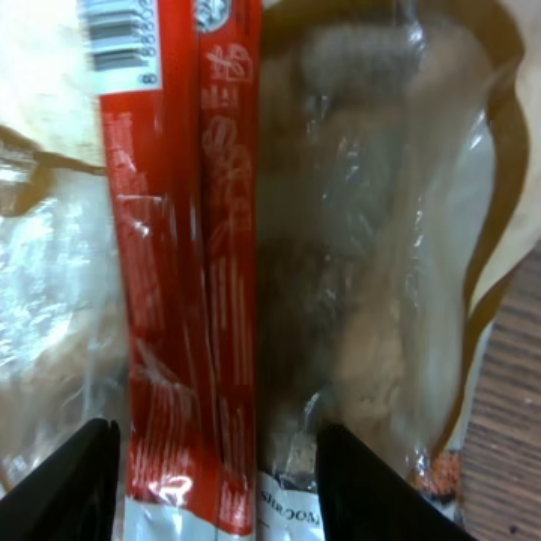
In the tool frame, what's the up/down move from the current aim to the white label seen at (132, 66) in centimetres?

7 cm up

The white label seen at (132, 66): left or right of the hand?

Left

